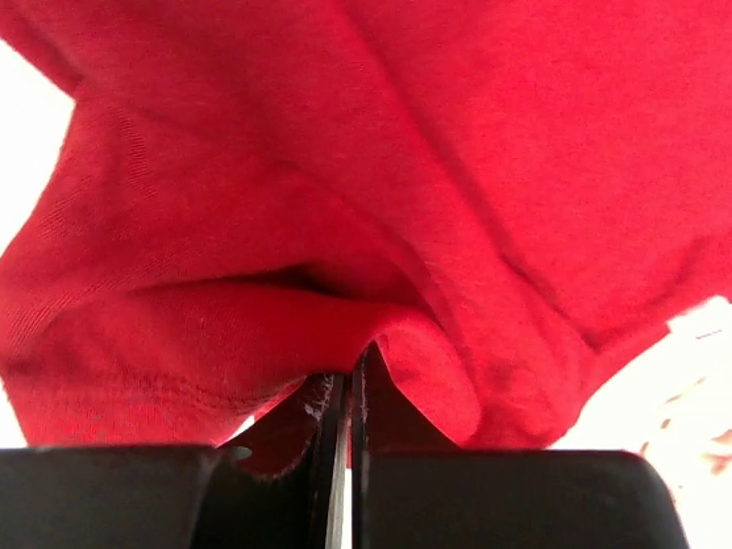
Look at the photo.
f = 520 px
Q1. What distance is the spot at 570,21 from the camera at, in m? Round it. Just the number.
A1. 0.13

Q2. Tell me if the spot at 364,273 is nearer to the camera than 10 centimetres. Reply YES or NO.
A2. NO

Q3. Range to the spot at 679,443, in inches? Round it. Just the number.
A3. 14

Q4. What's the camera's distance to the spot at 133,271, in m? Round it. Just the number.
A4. 0.14

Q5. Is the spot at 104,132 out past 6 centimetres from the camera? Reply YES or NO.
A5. YES

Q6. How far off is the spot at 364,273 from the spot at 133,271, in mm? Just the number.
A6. 66

